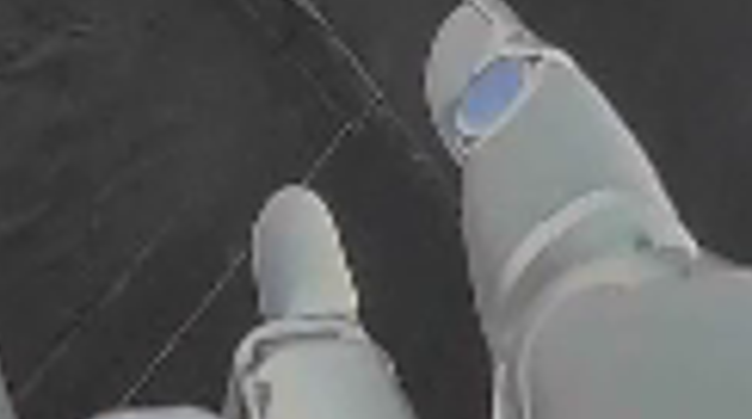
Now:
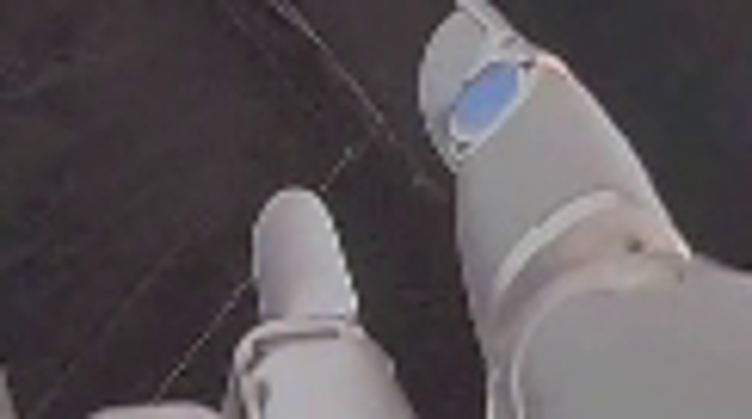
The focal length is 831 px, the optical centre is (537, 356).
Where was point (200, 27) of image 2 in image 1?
[199, 0]
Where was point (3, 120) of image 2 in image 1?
[2, 90]
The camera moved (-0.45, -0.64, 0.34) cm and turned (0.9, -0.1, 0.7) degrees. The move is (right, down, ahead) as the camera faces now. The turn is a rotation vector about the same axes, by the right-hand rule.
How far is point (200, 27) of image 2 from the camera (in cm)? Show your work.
In image 1: (199, 0)
Lens distortion: too large to triangulate
Depth ≈ 81.0 cm
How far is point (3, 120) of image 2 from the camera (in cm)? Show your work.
In image 1: (2, 90)
Lens distortion: too large to triangulate
Depth ≈ 69.7 cm
